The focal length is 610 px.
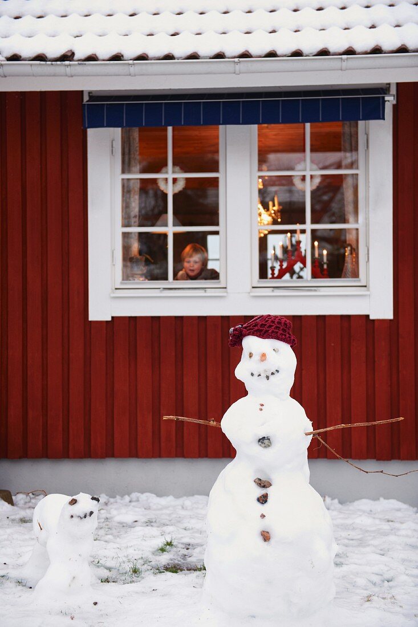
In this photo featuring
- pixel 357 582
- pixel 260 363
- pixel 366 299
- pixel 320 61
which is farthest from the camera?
pixel 366 299

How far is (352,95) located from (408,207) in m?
0.99

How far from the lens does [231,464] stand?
286 centimetres

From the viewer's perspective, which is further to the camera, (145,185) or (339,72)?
(145,185)

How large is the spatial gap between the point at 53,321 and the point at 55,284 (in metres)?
0.31

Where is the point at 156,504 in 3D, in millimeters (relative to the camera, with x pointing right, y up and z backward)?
(-419, -1523, -4840)

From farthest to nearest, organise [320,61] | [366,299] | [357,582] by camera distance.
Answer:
[366,299], [320,61], [357,582]

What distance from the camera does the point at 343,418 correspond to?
4898 mm

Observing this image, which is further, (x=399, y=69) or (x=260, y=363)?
(x=399, y=69)

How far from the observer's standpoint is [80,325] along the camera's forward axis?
5000mm

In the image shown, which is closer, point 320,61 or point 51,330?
point 320,61

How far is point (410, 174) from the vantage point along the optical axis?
15.8 feet

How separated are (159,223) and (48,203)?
0.93m

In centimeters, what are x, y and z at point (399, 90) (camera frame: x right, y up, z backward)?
(152, 177, -482)

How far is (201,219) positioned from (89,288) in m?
1.09

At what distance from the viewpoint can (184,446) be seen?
16.3ft

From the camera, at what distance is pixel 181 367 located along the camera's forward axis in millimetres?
4961

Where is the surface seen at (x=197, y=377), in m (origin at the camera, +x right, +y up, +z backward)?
(-0.09, -0.52, -4.95)

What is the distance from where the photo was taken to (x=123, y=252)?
5.10 meters

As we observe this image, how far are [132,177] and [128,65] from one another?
1057 millimetres

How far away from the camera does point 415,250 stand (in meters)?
4.85

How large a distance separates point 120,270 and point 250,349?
8.08 feet

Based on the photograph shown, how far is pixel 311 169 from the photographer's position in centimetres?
504
